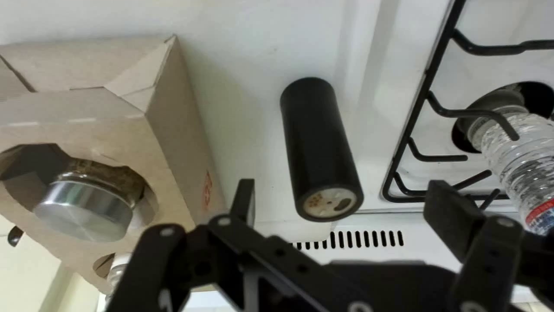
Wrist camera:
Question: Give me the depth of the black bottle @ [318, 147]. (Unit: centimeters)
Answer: 17.8

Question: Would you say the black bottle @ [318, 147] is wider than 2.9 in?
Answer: No.

